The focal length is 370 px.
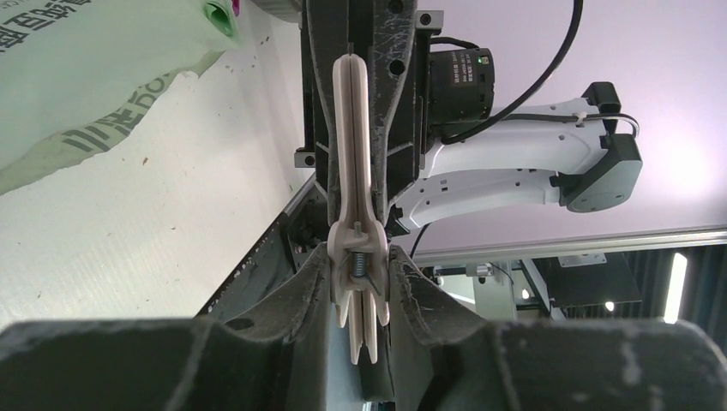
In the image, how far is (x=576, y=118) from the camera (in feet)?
1.143

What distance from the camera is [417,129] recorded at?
0.695ft

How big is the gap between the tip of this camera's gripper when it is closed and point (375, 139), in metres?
0.047

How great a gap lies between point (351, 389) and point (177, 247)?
1.824ft

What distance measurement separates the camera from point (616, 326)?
3.4cm

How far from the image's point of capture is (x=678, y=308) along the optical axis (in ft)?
9.327

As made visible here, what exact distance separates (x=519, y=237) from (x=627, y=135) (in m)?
0.562

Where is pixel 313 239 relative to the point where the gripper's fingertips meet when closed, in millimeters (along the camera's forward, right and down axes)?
(378, -73, 28)

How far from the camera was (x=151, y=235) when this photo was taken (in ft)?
0.814

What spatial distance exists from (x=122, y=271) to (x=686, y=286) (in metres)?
3.676

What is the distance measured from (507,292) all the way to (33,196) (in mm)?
1144

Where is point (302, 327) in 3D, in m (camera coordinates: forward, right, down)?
(0.070, -0.012, 0.023)

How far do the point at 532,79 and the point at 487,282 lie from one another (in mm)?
656

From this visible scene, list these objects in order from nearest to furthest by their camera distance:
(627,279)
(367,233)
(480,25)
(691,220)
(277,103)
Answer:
(367,233)
(277,103)
(480,25)
(691,220)
(627,279)

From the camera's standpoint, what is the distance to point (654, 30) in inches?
26.61

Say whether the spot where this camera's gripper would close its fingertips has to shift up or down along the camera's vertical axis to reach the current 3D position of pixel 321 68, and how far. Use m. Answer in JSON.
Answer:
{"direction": "up", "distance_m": 0.084}

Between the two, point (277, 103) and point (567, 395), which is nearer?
point (567, 395)

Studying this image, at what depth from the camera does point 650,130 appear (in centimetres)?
74.2

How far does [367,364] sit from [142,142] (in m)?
0.644

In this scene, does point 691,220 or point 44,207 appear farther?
point 691,220

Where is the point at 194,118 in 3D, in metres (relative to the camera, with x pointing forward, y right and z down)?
(0.310, -0.145, -0.075)

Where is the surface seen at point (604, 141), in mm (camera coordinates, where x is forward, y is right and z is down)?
(341, 223, -61)

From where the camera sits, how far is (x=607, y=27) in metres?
0.684

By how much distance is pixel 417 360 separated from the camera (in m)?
0.065

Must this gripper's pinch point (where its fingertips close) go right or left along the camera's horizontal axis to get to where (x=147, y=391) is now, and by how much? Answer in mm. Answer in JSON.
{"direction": "left", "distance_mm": 17}

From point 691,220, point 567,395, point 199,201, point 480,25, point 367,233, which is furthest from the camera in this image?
point 691,220

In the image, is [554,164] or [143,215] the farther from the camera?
[554,164]
